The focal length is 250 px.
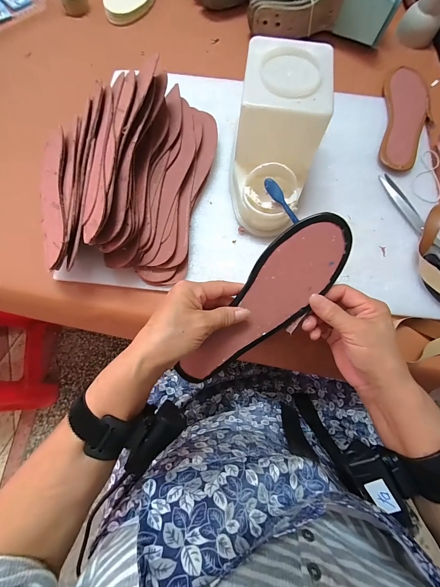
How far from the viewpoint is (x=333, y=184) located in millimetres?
375

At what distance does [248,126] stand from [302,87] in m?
0.067

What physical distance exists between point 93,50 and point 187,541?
2.281 feet

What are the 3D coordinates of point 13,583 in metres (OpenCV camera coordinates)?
(-0.132, 0.185, 0.162)

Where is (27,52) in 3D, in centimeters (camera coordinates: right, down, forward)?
(-33.8, -42.4, 44.7)

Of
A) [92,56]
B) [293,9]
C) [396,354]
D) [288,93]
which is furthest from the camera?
[92,56]

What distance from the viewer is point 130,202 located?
0.300 m

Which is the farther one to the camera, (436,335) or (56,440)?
(436,335)

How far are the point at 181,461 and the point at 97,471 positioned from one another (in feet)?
0.350

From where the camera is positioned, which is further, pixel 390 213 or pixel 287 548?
pixel 390 213

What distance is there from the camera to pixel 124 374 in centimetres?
21.5

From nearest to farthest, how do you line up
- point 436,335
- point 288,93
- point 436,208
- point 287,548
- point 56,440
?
point 287,548 < point 56,440 < point 288,93 < point 436,335 < point 436,208

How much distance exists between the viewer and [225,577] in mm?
152

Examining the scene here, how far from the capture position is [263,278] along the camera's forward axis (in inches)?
10.49

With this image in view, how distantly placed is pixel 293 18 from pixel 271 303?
0.500 metres

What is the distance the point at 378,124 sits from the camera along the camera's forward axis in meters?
0.397

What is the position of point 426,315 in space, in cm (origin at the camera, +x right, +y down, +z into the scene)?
(27.4, 2.9, 33.8)

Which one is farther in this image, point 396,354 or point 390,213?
point 390,213

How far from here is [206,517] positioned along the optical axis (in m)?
0.171

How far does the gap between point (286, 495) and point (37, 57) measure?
73.3cm

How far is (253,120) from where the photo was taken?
0.279 meters

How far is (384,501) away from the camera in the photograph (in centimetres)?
23.4

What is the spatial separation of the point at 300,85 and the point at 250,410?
16.63 inches
